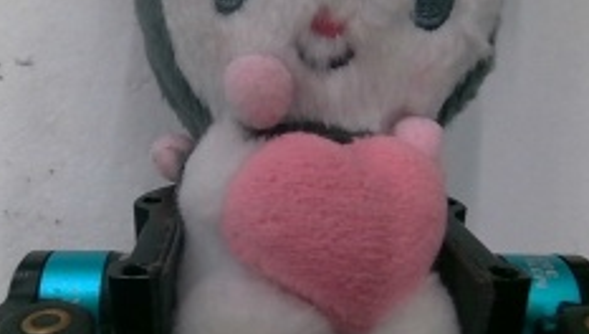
Estimate depth: the spot at (147, 31). (Unit: mm)
The depth is 88 mm.
Who's farther from the camera here, the spot at (575, 92) or the spot at (226, 198)?
The spot at (575, 92) is the farther one.
In terms of distance to the camera, which is greater: the spot at (29, 307) or the spot at (104, 51)?
My answer is the spot at (104, 51).
Let me know the depth of the spot at (567, 221). (Unit: mm)
It's 123 mm away.
